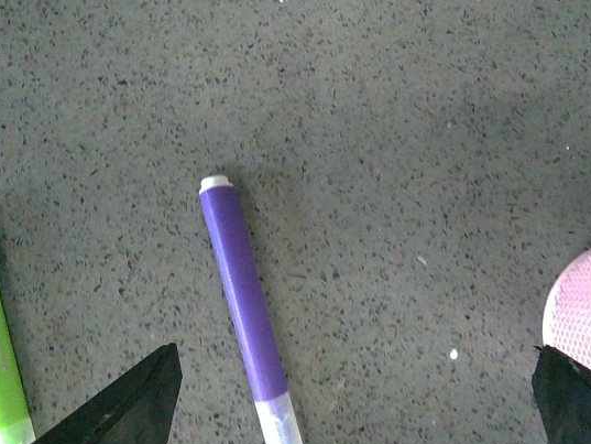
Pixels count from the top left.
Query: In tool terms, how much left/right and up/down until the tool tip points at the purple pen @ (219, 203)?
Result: Left: 4.8 cm / up: 0.2 cm.
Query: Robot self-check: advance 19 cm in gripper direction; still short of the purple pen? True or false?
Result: False.
